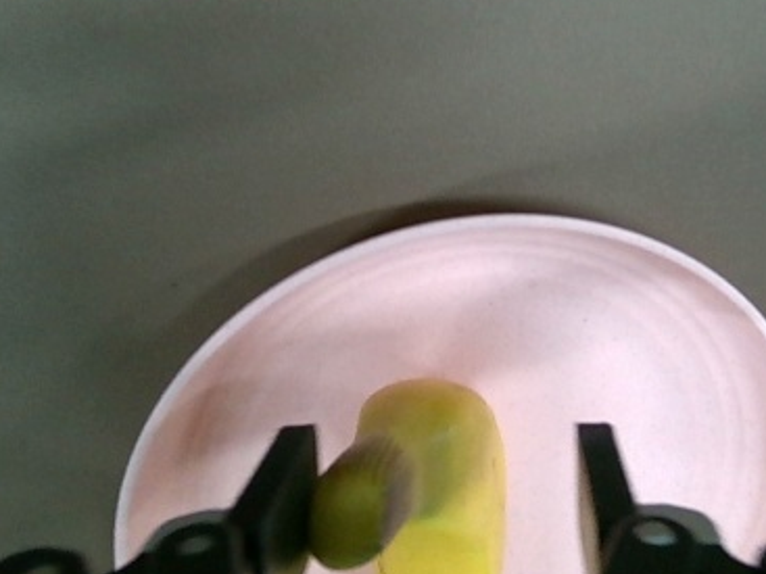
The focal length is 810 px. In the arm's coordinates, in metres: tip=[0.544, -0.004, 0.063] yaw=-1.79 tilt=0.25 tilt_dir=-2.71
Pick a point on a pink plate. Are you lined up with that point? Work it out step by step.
Pink plate: at (664, 337)
Going straight down, the gripper lands at: (437, 410)
Offset right in the image ≈ 0.067 m
Offset up in the image ≈ -0.007 m (as if seen from straight overhead; perspective puts the point's pixel above the landing spot)
Image right, in the arm's axes = (cos(yaw), sin(yaw)) = (cos(-1.79), sin(-1.79)) = (-0.217, -0.976)
Image up, in the arm's axes = (-sin(yaw), cos(yaw)) = (0.976, -0.217)
Move = offset right · image right + offset up · image up = 0.067 · (-0.217, -0.976) + (-0.007) · (0.976, -0.217) = (-0.021, -0.064) m
Goal = tip + move = (0.544, -0.004) + (-0.021, -0.064) = (0.523, -0.068) m
Length of the move = √((-0.021)² + (-0.064)²) = 0.067 m
Lined up (within 0.02 m)? 0.067 ≥ 0.02, so no
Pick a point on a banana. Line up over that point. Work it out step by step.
Banana: at (435, 543)
Going straight down, the gripper lands at: (437, 410)
Offset right in the image ≈ -0.003 m
Offset up in the image ≈ -0.019 m
Image right, in the arm's axes = (cos(yaw), sin(yaw)) = (cos(-1.79), sin(-1.79)) = (-0.217, -0.976)
Image up, in the arm's axes = (-sin(yaw), cos(yaw)) = (0.976, -0.217)
Move = offset right · image right + offset up · image up = -0.003 · (-0.217, -0.976) + (-0.019) · (0.976, -0.217) = (-0.018, 0.007) m
Goal = tip + move = (0.544, -0.004) + (-0.018, 0.007) = (0.526, 0.003) m
Length of the move = √((-0.018)² + 0.007²) = 0.019 m
Lined up to begin with (within 0.02 m)? 0.019 < 0.02, so yes
